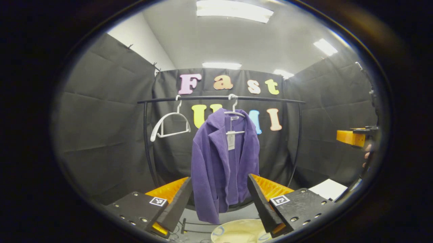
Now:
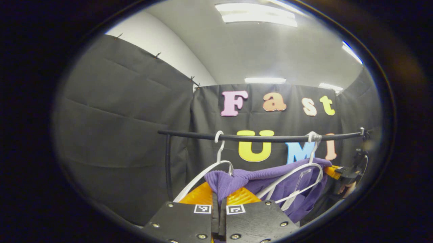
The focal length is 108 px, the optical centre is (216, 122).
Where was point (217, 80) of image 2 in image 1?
[176, 66]
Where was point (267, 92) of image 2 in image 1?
[218, 74]
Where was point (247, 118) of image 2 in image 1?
[200, 95]
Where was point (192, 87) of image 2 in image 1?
[154, 72]
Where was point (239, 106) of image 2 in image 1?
[194, 86]
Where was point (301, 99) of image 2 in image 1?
[247, 80]
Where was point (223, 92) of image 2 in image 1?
[181, 75]
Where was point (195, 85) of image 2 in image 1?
[156, 70]
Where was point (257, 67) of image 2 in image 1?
[214, 53]
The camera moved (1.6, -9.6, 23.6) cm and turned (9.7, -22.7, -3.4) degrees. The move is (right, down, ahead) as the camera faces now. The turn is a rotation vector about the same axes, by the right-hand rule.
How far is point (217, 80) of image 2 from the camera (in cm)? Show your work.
Same point in image 1: (176, 66)
Lens distortion: too large to triangulate
Depth by eye ≈ 252.5 cm
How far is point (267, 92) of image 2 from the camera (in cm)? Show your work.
Same point in image 1: (218, 74)
Lens distortion: too large to triangulate
Depth by eye ≈ 97.3 cm
